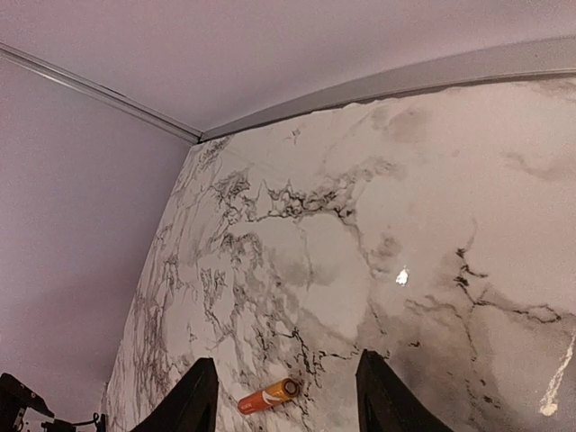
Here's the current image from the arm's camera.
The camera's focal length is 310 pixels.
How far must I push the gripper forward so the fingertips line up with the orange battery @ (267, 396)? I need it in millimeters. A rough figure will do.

Estimated 18 millimetres.

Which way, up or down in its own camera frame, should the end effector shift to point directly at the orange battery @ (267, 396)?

Down, in the camera frame.

